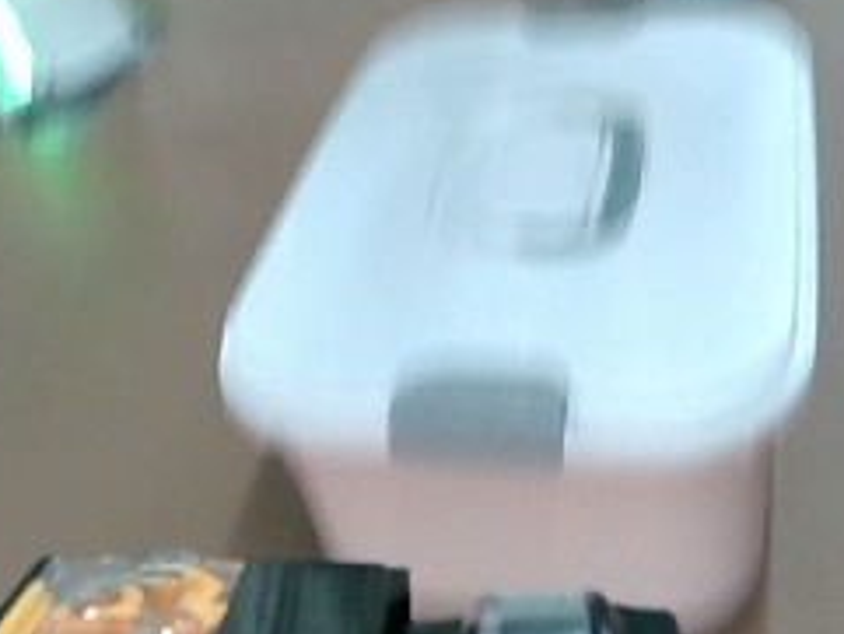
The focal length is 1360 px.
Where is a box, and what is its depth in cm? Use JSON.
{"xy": [523, 313], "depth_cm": 54.0}
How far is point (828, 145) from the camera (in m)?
0.88
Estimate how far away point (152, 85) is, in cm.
110.2
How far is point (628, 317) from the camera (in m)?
0.53
